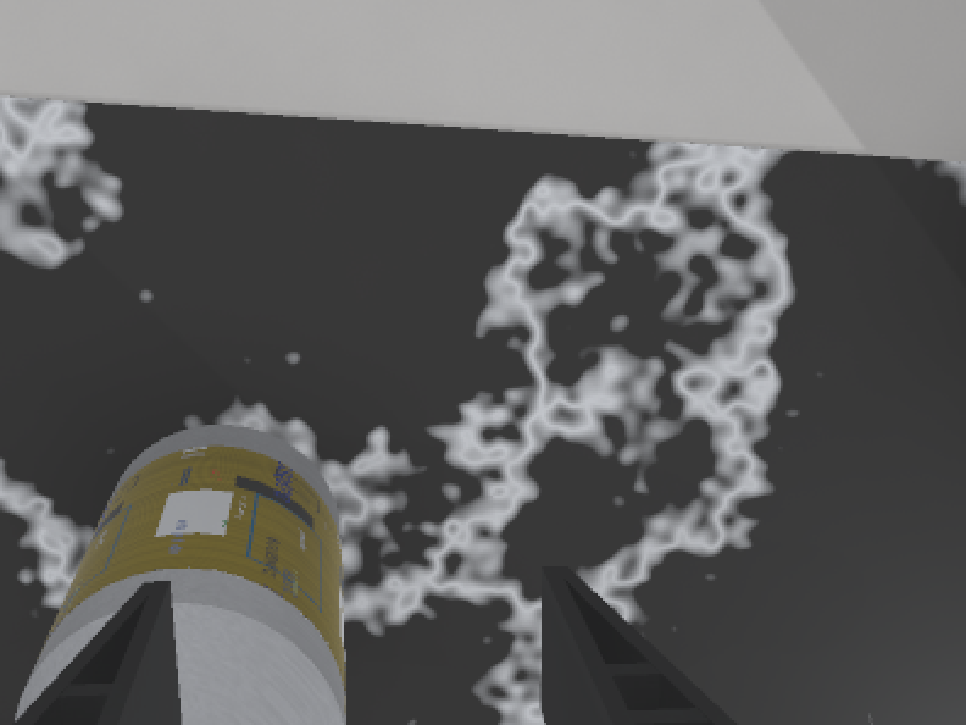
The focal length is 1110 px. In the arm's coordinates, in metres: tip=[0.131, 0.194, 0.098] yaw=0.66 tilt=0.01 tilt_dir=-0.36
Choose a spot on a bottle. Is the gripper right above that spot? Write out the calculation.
Bottle: pixel (235, 640)
Spot straight below the gripper: (341, 290)
Offset right in the image ~ -0.022 m
Offset up in the image ~ -0.041 m
Image right, in the arm's axes = (cos(yaw), sin(yaw)) = (cos(0.66), sin(0.66)) = (0.790, 0.613)
Image up, in the arm's axes = (-sin(yaw), cos(yaw)) = (-0.613, 0.790)
Move = offset right * image right + offset up * image up = -0.022 * (0.790, 0.613) + (-0.041) * (-0.613, 0.790) = (0.008, -0.046) m
Target = tip + move = (0.131, 0.194) + (0.008, -0.046) = (0.139, 0.148) m
Length of the move = sqrt(0.008**2 + (-0.046)**2) = 0.047 m
Lined up (within 0.02 m)? 0.047 >= 0.02, so no
